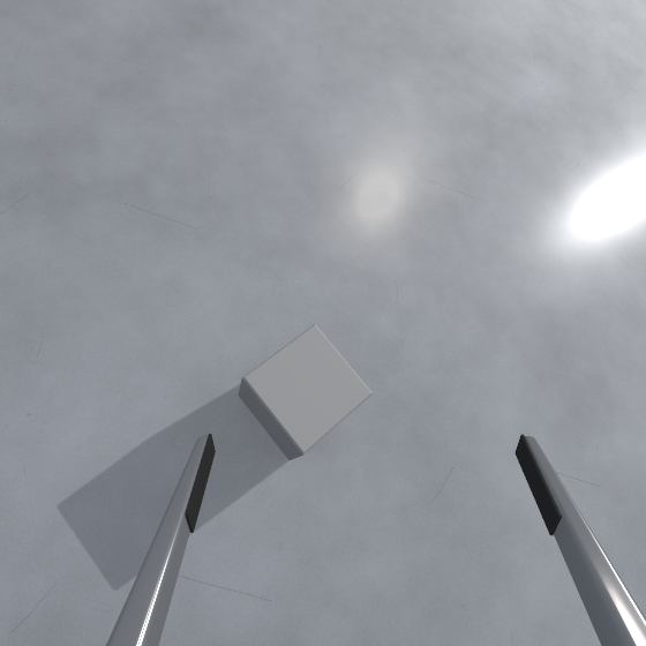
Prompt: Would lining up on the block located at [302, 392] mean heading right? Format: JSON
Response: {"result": false}

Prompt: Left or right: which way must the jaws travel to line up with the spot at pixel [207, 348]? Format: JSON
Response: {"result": "left"}

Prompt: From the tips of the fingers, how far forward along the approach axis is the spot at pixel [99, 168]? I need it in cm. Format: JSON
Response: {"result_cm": 12.3}

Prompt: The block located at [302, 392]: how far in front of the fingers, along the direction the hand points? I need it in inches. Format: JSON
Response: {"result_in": 1.0}

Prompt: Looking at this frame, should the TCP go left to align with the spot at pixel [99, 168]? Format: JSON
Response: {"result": true}

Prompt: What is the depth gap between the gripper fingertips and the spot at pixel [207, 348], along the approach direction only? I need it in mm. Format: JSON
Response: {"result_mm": 61}

